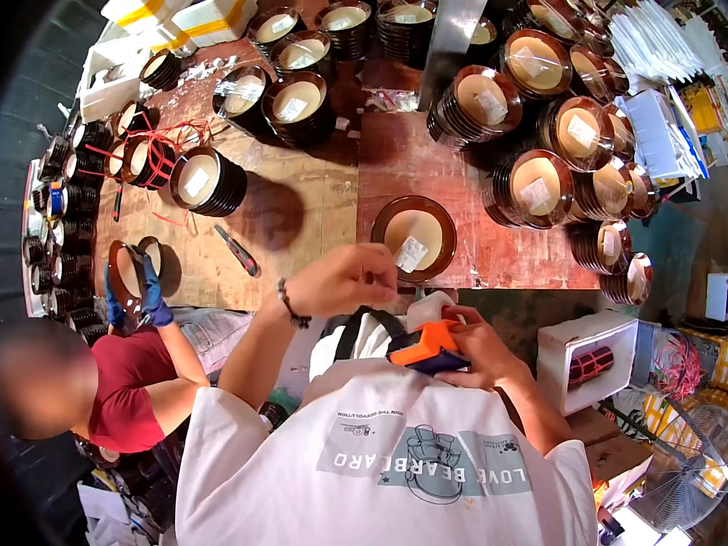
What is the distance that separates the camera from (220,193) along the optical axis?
2.034 feet

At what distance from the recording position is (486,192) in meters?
0.64

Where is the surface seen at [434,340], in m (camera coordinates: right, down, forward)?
(0.085, 0.082, 0.326)

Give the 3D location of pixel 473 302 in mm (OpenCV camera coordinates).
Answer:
(653, 176, 1571)

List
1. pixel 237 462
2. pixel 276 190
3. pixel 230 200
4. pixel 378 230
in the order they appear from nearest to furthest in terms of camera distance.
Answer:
pixel 237 462 → pixel 378 230 → pixel 230 200 → pixel 276 190

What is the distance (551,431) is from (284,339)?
0.45m

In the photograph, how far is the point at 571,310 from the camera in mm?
1434

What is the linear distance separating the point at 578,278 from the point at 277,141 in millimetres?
1068

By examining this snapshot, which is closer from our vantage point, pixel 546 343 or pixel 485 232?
pixel 485 232

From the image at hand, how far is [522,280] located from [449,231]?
1.229 ft

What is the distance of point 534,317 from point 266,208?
1.54m

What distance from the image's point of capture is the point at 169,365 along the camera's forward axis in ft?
1.78

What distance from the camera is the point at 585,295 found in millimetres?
1528

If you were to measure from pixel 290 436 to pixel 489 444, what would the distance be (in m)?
0.24

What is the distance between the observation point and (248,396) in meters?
0.35

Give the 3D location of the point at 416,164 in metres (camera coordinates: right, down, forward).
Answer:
(0.140, -0.299, 0.719)

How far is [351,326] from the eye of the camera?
1.853 ft

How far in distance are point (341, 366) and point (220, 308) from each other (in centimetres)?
56.5

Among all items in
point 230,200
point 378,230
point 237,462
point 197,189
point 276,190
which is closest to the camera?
point 237,462

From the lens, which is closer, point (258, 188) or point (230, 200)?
point (230, 200)

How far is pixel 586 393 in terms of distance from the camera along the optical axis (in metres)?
1.16

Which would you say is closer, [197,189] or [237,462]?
[237,462]

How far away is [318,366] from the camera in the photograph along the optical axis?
0.53 m
